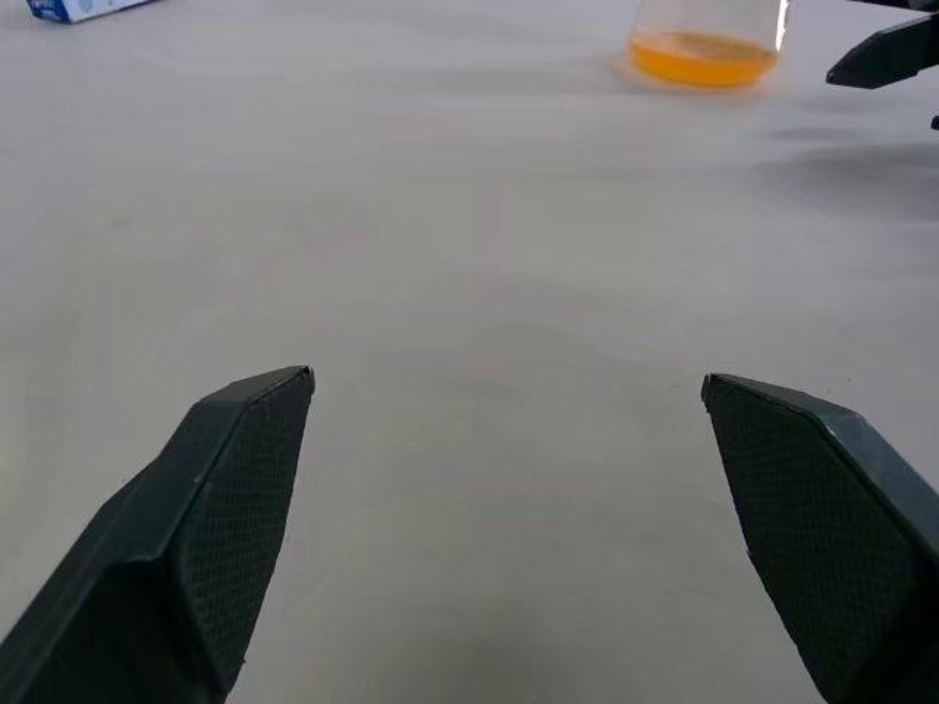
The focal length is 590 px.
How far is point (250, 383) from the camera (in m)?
0.087
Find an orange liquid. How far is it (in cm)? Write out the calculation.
Location: (682, 57)
Edges: (631, 52), (770, 67)
Size in the image = sqrt((770 - 631)**2 + (67 - 52)**2) = 140 px
Physical size ~ 8.9 cm
Depth = focal length * physical size / size in the image = 590 * 8.9 / 140 = 37.5 cm
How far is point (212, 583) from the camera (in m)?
0.062
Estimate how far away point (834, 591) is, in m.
0.066
